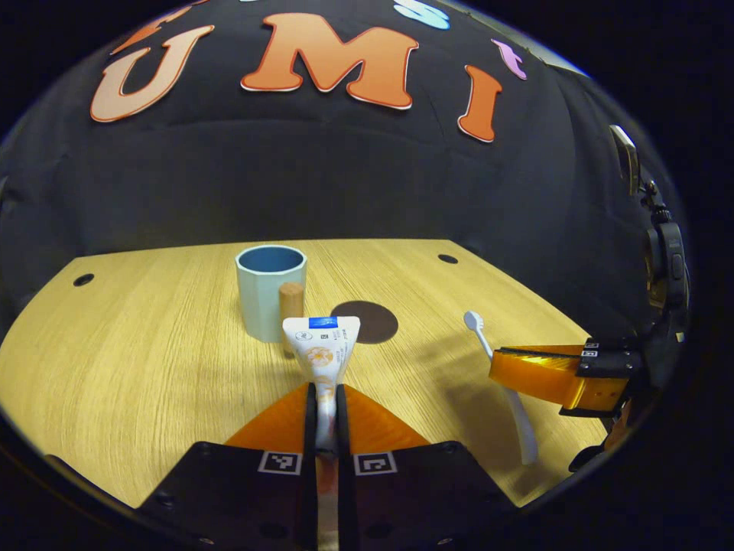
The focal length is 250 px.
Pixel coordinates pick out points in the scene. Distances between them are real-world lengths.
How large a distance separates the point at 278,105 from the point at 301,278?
0.429 meters

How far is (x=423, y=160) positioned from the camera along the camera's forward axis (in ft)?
1.804

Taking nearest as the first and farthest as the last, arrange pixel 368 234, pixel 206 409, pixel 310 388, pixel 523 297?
pixel 310 388
pixel 206 409
pixel 523 297
pixel 368 234

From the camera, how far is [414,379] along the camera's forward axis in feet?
0.806

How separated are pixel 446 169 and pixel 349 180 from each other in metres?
0.274

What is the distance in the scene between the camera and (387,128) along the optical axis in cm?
47.0

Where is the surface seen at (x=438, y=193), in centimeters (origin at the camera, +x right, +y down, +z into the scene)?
(20.5, -25.1, 62.5)

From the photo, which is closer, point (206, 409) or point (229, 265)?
point (206, 409)

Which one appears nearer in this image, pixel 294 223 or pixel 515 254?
pixel 294 223

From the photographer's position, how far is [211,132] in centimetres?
34.1

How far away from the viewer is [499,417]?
201 mm

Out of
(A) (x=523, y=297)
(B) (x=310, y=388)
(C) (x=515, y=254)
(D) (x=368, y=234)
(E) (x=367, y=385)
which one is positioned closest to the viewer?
(B) (x=310, y=388)

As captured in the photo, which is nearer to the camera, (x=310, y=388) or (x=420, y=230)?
(x=310, y=388)

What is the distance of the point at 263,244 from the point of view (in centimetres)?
53.0

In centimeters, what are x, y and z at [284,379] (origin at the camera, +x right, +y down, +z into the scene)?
(-7.9, 11.9, 21.6)

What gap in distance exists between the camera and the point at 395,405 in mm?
211

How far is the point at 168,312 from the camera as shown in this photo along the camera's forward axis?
255 millimetres

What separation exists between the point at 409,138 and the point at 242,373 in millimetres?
618

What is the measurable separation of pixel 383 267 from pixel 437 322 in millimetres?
186

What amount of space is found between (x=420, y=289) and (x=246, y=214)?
411 millimetres

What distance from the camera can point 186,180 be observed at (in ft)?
1.244

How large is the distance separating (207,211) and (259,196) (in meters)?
0.127

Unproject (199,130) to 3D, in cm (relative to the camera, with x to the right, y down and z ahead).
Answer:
(-31.6, -34.6, 32.5)
